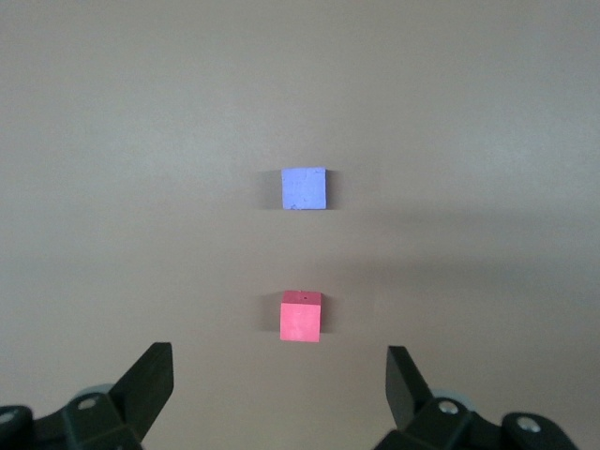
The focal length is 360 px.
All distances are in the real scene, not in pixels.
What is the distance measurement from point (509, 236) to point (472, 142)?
0.530ft

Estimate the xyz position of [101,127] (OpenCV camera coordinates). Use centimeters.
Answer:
(-32.2, -16.3, 57.7)

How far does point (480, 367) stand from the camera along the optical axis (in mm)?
606

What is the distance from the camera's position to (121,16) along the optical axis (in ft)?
1.813

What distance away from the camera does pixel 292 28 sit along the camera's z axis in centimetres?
54.5

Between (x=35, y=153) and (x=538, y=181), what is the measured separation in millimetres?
805

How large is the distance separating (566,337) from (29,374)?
0.927 m

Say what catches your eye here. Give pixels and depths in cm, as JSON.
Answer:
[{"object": "bluish-purple cube", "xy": [304, 188], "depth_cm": 51.8}, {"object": "pinkish-red cube", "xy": [300, 316], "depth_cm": 54.8}]

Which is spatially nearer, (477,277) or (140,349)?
(477,277)

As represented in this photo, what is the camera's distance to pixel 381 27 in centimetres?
53.9

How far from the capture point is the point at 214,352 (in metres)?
0.624

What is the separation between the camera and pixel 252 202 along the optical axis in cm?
58.4

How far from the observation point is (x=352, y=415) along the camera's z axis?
62.9cm

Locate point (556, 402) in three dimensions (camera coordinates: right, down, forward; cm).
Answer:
(42.8, 29.3, 60.8)

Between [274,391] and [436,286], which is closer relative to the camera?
[436,286]

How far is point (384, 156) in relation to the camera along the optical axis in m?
0.565

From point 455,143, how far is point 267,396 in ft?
1.709

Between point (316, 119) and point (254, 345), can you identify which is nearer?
point (316, 119)
